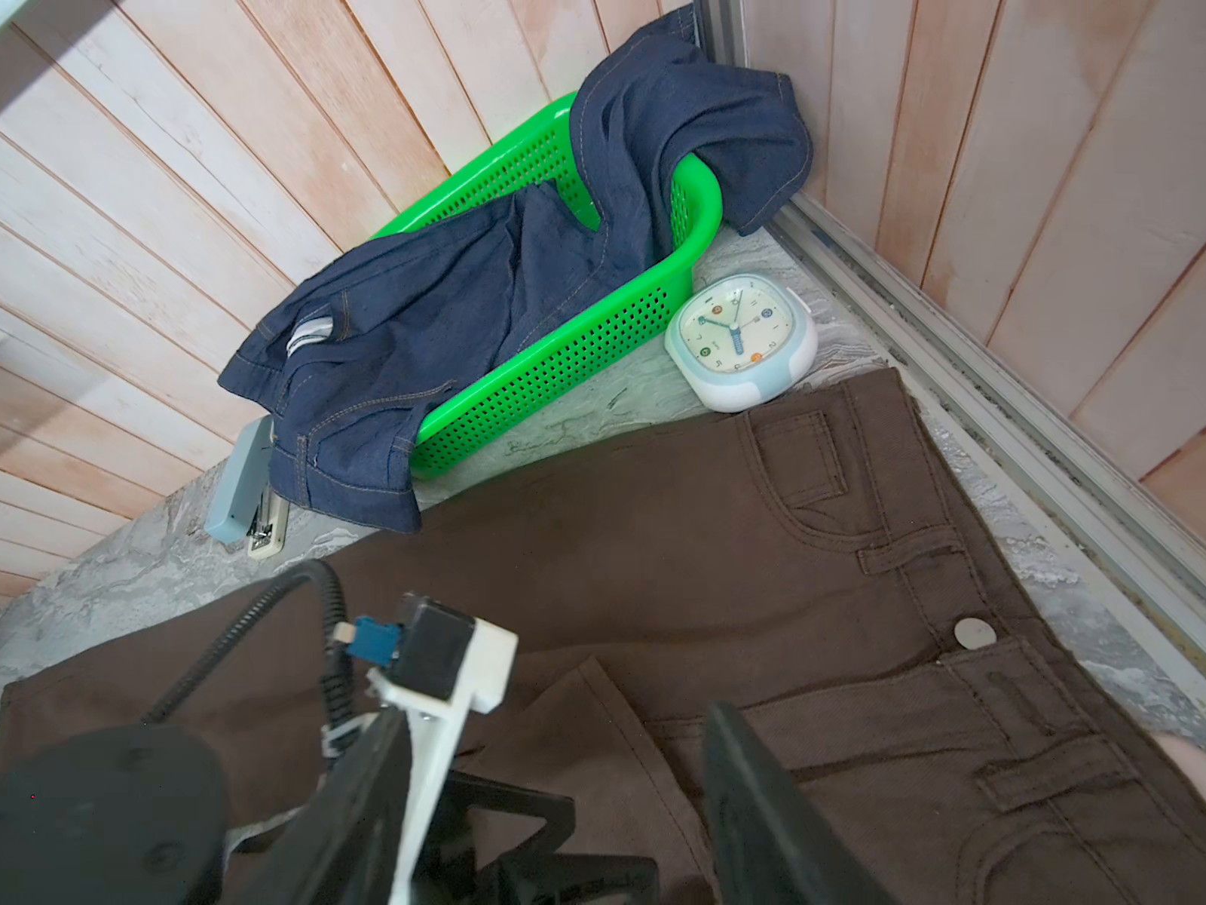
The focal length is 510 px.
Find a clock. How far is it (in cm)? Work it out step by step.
Location: (739, 334)
Opposite edges: (687, 379), (800, 300)
Size in pixels = √((800 - 687)² + (379 - 300)²) = 138 px
Real size ≈ 9.5 cm
Distance from the camera = focal length × real size / size in pixels = 510 × 9.5 / 138 = 35.1 cm
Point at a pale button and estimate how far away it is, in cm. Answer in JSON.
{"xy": [975, 633], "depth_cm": 26.2}
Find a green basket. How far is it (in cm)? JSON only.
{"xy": [528, 158], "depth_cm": 51.2}
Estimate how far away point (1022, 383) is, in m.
0.36
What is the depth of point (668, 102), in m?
0.38
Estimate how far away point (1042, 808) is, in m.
0.22
